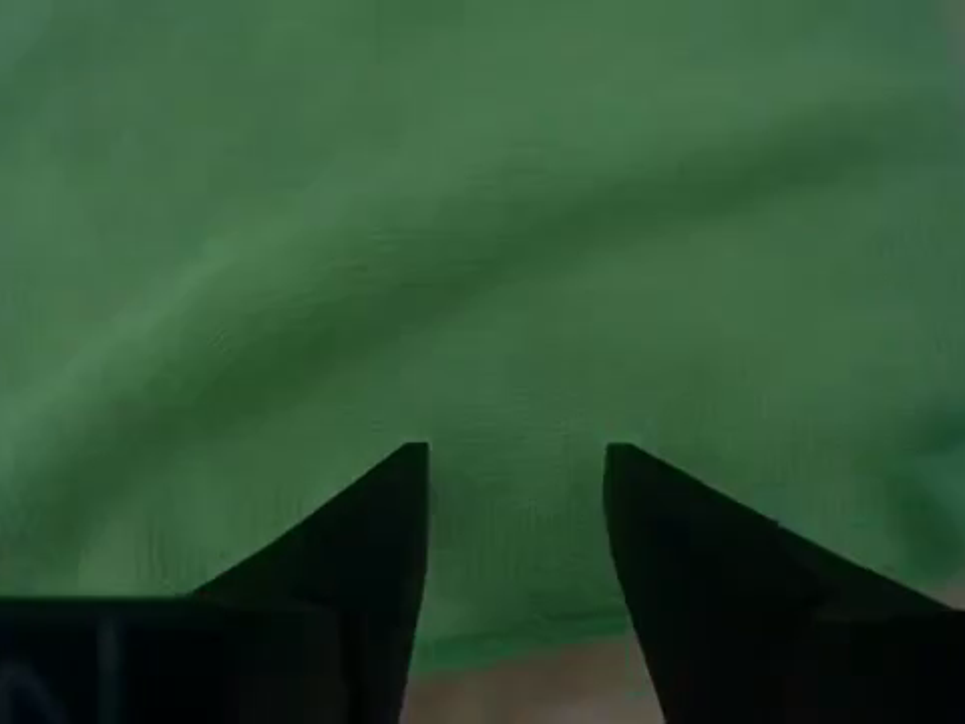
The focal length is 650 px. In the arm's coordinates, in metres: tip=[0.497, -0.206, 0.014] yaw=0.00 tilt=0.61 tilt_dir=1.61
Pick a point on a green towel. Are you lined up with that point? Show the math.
Green towel: pixel (248, 240)
Spot straight below the gripper: (527, 486)
Gap right in the picture ≈ -0.053 m
Gap up in the picture ≈ 0.047 m
Picture right, in the arm's axes = (cos(yaw), sin(yaw)) = (cos(0.00), sin(0.00)) = (1.000, 0.000)
Picture up, in the arm's axes = (-sin(yaw), cos(yaw)) = (0.000, 1.000)
Move = gap right * picture right + gap up * picture up = -0.053 * (1.000, 0.000) + 0.047 * (0.000, 1.000) = (-0.053, 0.047) m
Goal = tip + move = (0.497, -0.206) + (-0.053, 0.047) = (0.444, -0.159) m
Distance to move = sqrt((-0.053)^2 + 0.047^2) = 0.071 m
Lined up (within 0.02 m)? 0.071 >= 0.02, so no
